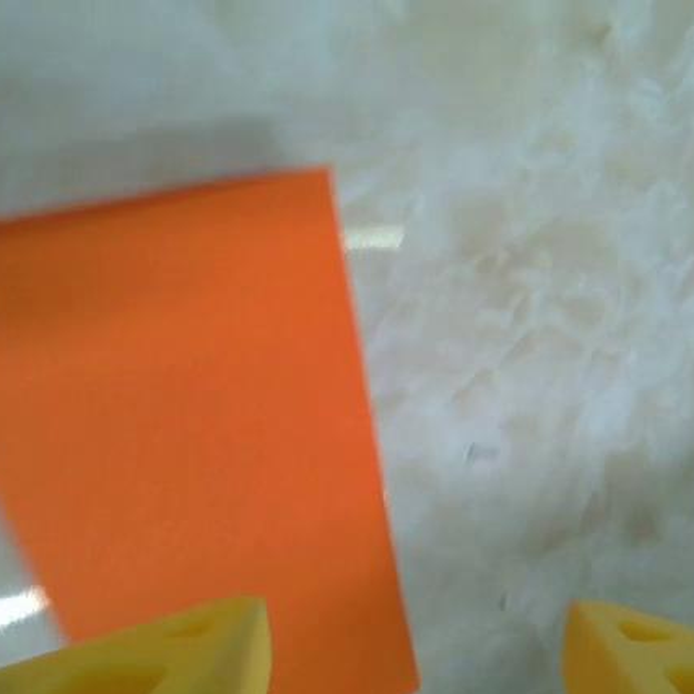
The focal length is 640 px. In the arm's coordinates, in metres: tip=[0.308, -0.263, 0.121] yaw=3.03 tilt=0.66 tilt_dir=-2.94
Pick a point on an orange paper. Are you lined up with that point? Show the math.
Orange paper: pixel (147, 361)
Spot straight below the gripper: (193, 439)
Offset right in the image ≈ -0.010 m
Offset up in the image ≈ 0.023 m
Image right, in the arm's axes = (cos(yaw), sin(yaw)) = (cos(3.03), sin(3.03)) = (-0.994, 0.111)
Image up, in the arm's axes = (-sin(yaw), cos(yaw)) = (-0.111, -0.994)
Move = offset right · image right + offset up · image up = -0.010 · (-0.994, 0.111) + 0.023 · (-0.111, -0.994) = (0.007, -0.024) m
Target = tip + move = (0.308, -0.263) + (0.007, -0.024) = (0.315, -0.287) m
Length of the move = √(0.007² + (-0.024)²) = 0.025 m
Lined up (within 0.02 m)? 0.025 ≥ 0.02, so no
